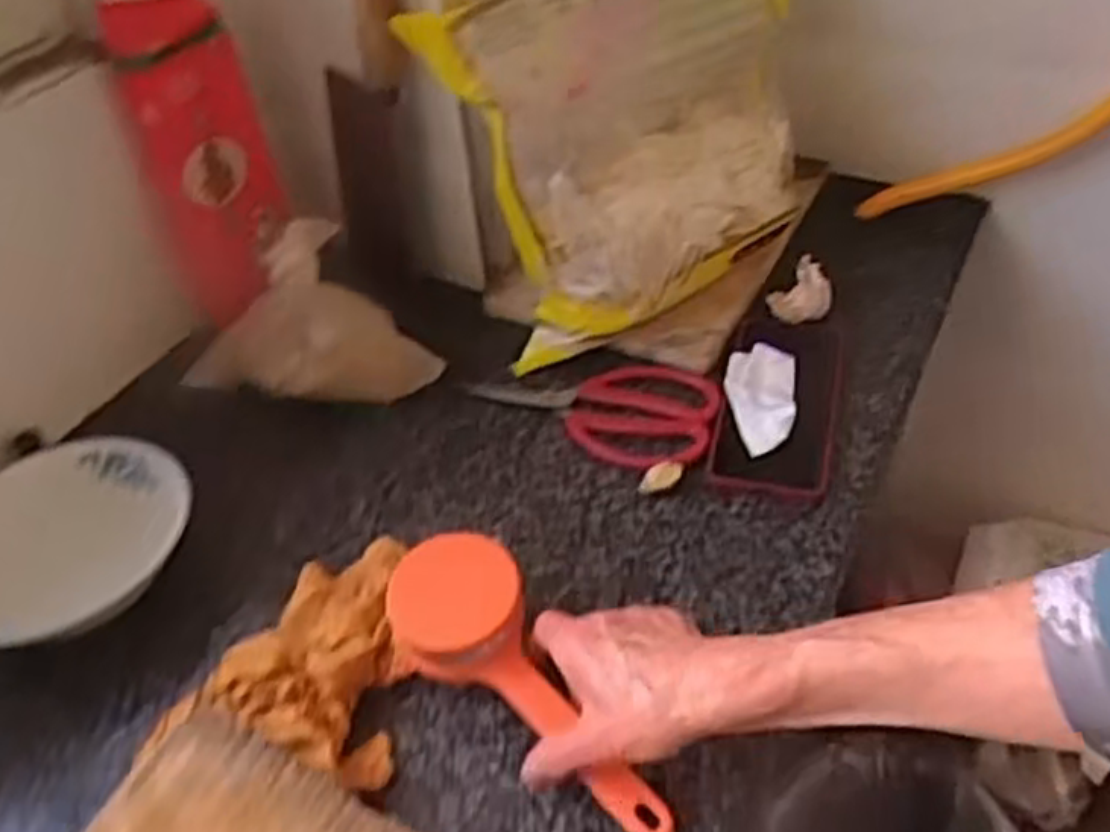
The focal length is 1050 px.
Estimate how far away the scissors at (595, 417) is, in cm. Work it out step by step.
Edge pixels: (479, 398), (702, 376)
Actual size across the view ≈ 16.0 cm
Size in the image = √((702 - 479)² + (398 - 376)²) = 224 px
Distance from the camera = focal length × actual size / size in the image = 1050 × 16.0 / 224 = 75.0 cm
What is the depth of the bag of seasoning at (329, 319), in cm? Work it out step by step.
Edge pixels: (185, 372), (444, 371)
Actual size across the view ≈ 18.6 cm
Size in the image = √((444 - 185)² + (372 - 371)²) = 259 px
Distance from the camera = focal length × actual size / size in the image = 1050 × 18.6 / 259 = 75.4 cm
